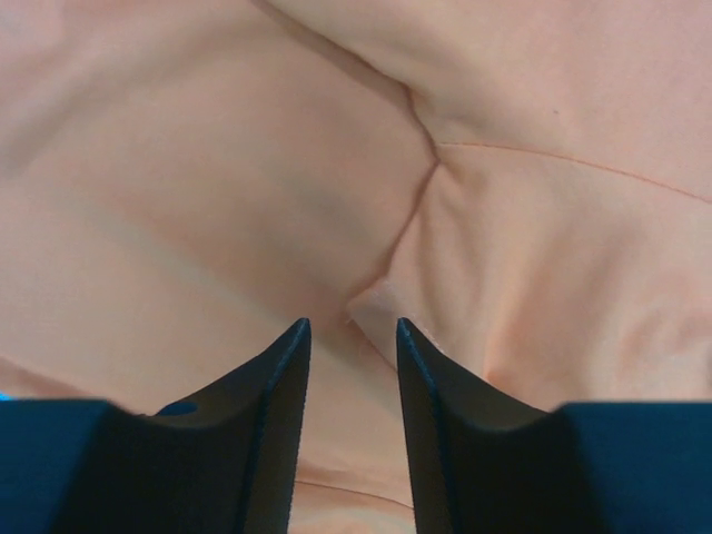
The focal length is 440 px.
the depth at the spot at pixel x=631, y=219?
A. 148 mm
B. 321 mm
A
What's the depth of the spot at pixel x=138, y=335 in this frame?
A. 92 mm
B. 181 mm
B
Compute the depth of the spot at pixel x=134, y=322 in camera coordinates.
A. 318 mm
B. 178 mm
B
